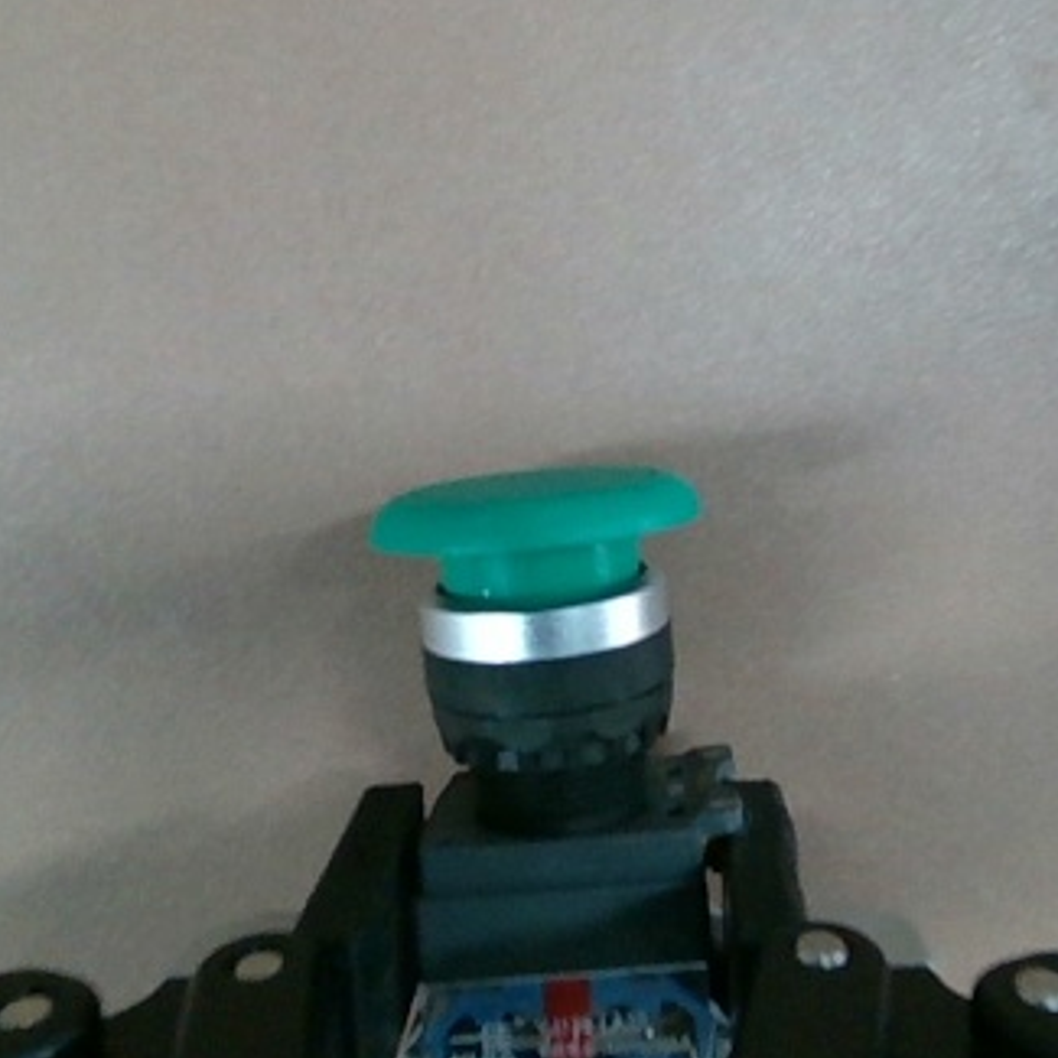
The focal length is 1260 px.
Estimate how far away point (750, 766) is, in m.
0.179
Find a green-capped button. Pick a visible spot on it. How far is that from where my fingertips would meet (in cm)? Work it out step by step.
Where the fingertips would meet: pixel (569, 851), depth ~ 16.4 cm
Green-capped button: pixel (532, 535), depth ~ 13.7 cm
Ahead = object depth - fingertip depth = 13.7 - 16.4 = -2.7 cm
Right of the fingertips ~ -0.2 cm
Down from the fingertips ~ -4.4 cm
Straight-line distance = sqrt(ahead**2 + right**2 + down**2) = sqrt((-2.7)**2 + (-0.2)**2 + (-4.4)**2) = 5.2 cm
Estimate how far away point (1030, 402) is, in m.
0.178
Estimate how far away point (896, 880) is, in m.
0.180
